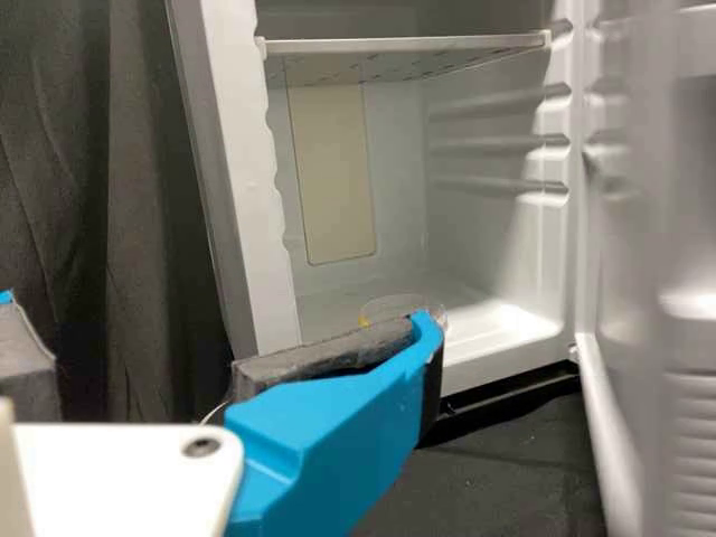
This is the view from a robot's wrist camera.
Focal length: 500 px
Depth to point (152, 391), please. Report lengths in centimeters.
Point (152, 391) sits about 77.9 cm away.
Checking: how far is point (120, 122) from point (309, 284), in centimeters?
~36.1 cm
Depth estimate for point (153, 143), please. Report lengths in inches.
28.7 in, roughly.
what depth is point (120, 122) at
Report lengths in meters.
The camera is 0.718 m from point (120, 122).
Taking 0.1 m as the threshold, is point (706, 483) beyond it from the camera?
Yes
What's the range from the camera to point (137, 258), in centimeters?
Depth: 74.9 cm.
